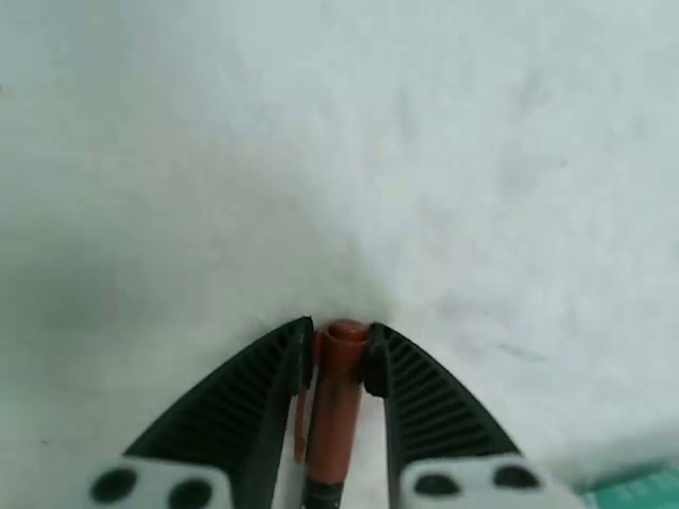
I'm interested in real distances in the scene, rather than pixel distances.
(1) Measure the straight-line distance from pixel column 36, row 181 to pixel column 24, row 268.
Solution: 1.0 inches
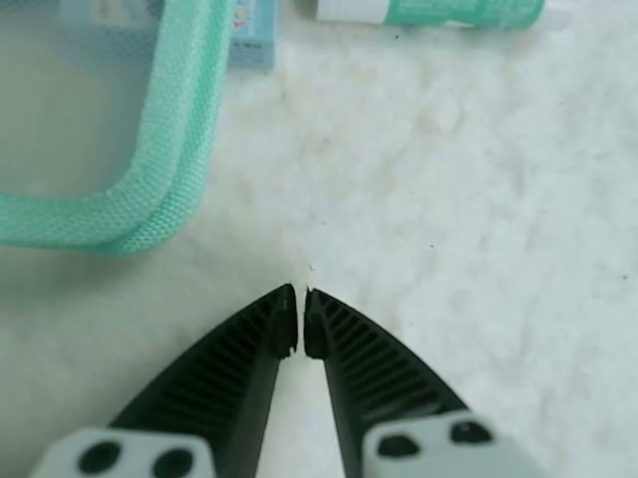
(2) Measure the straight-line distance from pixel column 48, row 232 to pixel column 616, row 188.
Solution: 7.6 inches
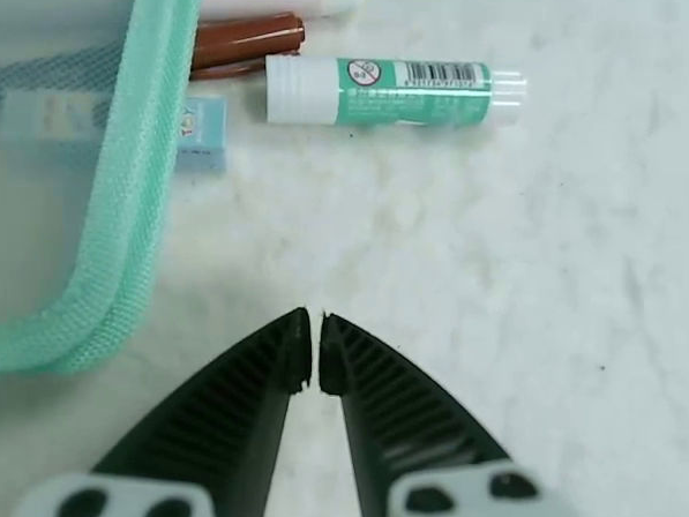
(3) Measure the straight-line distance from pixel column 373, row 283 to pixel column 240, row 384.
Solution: 3.3 inches
